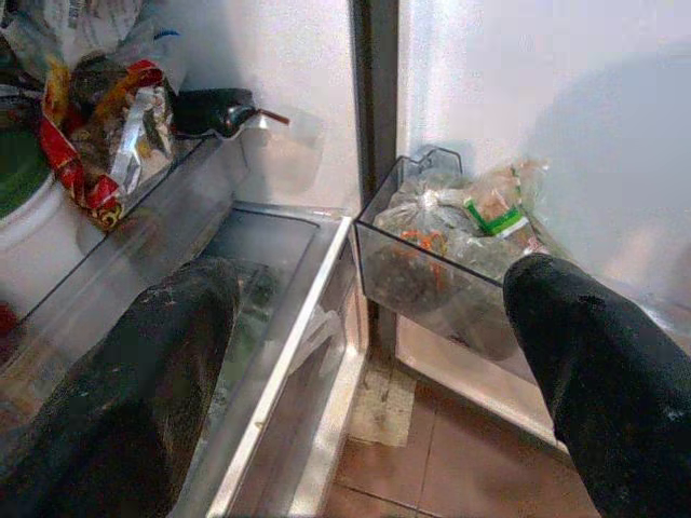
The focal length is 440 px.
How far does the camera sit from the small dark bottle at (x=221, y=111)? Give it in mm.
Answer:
382mm
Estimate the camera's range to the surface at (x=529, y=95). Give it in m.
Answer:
0.329m
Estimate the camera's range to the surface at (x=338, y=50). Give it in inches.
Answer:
14.6in
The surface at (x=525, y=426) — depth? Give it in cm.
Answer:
66.3cm
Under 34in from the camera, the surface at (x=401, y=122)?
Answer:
yep
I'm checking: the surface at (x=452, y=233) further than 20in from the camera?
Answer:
nope
